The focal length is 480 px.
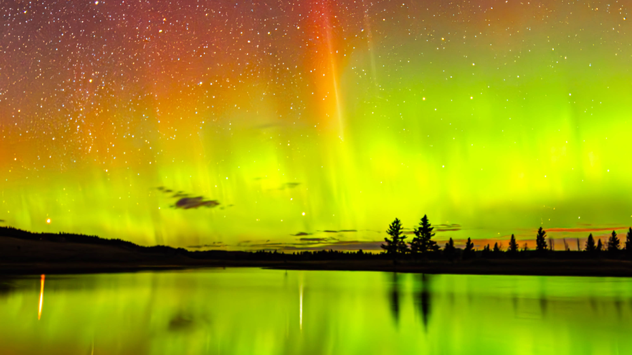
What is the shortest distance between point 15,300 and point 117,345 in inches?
582

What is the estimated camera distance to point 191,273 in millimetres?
68312

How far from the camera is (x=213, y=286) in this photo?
3828cm

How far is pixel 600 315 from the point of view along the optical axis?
749 inches

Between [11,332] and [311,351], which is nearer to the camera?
[311,351]

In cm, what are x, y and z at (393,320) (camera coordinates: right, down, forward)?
(299, 549, 1838)

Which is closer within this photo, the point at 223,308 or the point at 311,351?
the point at 311,351

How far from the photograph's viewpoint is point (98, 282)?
1647 inches

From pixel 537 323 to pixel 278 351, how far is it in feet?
33.6

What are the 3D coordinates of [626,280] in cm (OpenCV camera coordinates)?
(2818, 936, 4331)

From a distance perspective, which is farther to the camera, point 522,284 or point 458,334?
point 522,284

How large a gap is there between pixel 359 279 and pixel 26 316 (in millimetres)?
34449

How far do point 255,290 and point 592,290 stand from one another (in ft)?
75.6

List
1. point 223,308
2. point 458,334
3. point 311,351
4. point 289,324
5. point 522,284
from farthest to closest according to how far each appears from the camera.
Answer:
1. point 522,284
2. point 223,308
3. point 289,324
4. point 458,334
5. point 311,351

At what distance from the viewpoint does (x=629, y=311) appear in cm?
1995

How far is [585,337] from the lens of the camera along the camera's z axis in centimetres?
1445

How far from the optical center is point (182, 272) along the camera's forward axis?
73.7 m

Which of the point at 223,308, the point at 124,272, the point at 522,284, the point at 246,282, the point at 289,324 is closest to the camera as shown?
the point at 289,324

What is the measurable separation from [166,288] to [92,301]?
1072cm

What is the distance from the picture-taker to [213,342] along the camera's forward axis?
1348 centimetres

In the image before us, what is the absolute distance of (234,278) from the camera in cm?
5356

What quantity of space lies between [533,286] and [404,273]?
86.3ft

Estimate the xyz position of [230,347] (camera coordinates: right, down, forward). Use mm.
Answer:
(-2279, 4557, 12766)
